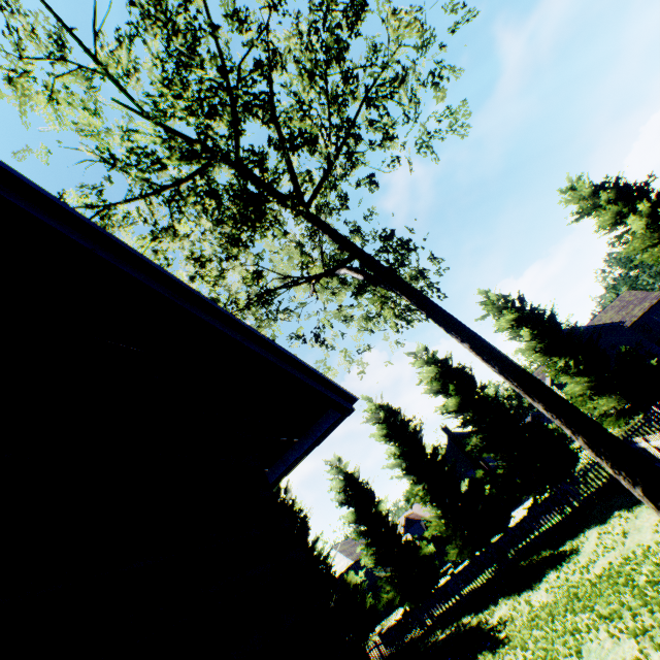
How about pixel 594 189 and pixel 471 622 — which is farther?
pixel 594 189

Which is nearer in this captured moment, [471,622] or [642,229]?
[471,622]

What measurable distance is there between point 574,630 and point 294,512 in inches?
769

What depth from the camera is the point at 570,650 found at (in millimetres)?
6695

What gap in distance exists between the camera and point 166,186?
12336mm

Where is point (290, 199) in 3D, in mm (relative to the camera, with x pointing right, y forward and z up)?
(-1375, 11430, 4518)

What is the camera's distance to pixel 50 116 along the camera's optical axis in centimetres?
1078

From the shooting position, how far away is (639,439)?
11000 mm

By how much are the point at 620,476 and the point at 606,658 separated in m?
3.32

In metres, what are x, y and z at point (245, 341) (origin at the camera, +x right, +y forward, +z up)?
(-0.69, 2.72, -0.10)

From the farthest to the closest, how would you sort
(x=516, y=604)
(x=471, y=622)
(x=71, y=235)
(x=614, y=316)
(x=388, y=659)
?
1. (x=614, y=316)
2. (x=388, y=659)
3. (x=471, y=622)
4. (x=516, y=604)
5. (x=71, y=235)

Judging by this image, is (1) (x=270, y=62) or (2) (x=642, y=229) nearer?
(1) (x=270, y=62)

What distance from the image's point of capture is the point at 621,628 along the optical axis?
6043mm

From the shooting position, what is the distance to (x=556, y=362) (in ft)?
67.9

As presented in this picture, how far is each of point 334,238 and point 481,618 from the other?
15321 mm

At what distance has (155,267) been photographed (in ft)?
7.44

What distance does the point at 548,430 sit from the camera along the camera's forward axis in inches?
730

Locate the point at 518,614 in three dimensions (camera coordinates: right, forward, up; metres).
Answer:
(6.00, 10.52, -9.05)

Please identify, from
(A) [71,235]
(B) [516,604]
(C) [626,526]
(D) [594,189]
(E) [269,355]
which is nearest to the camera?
(A) [71,235]

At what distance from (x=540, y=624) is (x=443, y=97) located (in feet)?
54.3

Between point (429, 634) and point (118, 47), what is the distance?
1090 inches

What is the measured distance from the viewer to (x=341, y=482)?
22594 mm

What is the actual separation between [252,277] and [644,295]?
193ft
